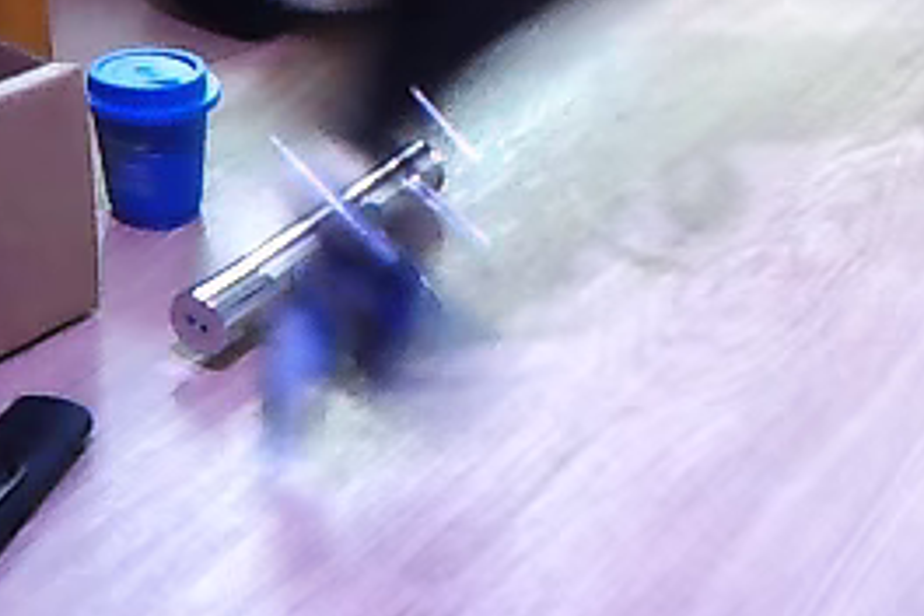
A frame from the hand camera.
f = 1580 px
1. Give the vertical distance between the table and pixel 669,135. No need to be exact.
0.00m
